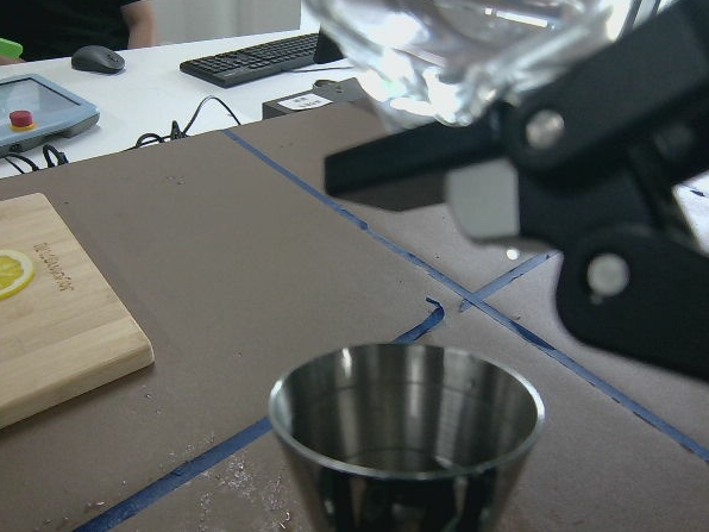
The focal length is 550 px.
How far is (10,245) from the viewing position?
1.406 feet

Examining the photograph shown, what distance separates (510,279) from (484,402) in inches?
12.21

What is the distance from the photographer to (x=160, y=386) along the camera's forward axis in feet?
1.165

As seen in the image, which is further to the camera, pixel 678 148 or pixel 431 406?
pixel 431 406

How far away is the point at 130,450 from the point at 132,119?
29.46 inches

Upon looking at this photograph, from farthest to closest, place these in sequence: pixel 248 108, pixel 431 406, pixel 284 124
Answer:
pixel 248 108 → pixel 284 124 → pixel 431 406

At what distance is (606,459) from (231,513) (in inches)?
8.91

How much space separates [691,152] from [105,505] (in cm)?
30.9

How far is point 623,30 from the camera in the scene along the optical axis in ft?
0.236

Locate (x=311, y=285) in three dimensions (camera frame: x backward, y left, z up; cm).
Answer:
(-45.5, 3.6, -1.6)

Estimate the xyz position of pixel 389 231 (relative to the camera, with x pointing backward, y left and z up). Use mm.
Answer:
(-533, -34, 33)

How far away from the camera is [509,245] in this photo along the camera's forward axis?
0.087 metres

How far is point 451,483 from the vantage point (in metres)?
0.136

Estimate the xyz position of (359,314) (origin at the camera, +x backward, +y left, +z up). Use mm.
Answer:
(-431, -4, -38)

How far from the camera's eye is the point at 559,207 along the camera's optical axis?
76 mm

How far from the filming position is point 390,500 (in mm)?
135

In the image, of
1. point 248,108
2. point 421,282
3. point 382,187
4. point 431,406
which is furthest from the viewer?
point 248,108

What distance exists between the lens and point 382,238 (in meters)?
0.523

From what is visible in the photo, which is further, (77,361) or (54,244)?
(54,244)

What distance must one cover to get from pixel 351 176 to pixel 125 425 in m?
0.289

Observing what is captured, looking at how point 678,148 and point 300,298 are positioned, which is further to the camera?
point 300,298

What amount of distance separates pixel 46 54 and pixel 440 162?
164.5 cm

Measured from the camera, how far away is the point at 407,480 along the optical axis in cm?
13.4
